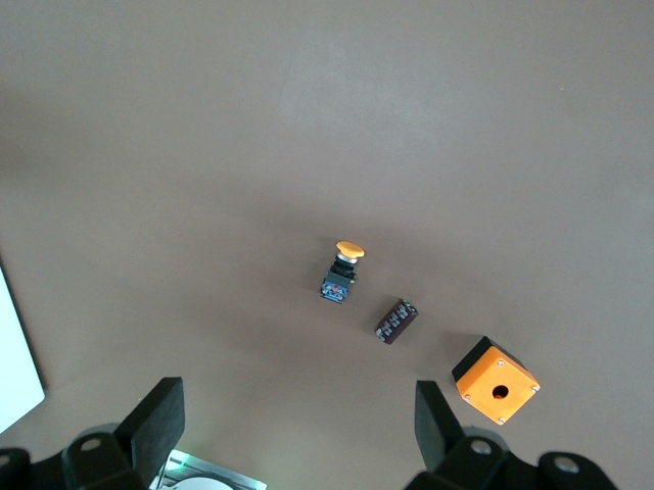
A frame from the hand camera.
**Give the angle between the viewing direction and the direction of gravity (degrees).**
14 degrees

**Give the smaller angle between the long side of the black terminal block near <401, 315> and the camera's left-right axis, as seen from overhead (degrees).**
50 degrees

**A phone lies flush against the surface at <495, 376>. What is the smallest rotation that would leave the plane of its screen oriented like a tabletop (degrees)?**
4 degrees

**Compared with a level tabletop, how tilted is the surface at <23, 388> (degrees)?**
89 degrees

